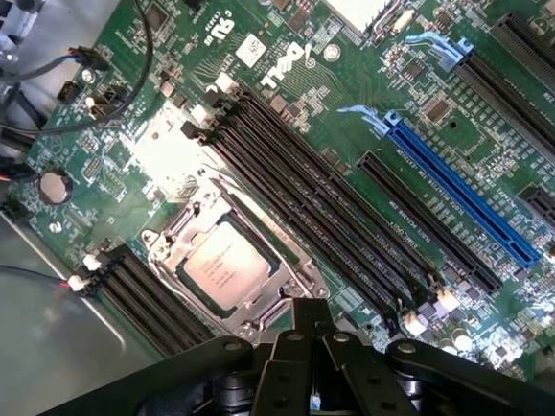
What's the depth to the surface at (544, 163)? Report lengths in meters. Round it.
0.17

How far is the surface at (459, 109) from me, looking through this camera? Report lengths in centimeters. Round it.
17

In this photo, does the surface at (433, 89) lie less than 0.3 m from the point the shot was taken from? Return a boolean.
true

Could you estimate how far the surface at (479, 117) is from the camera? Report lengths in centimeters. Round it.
17

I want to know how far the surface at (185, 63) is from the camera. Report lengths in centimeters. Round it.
20

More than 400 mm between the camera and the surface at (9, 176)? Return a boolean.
false

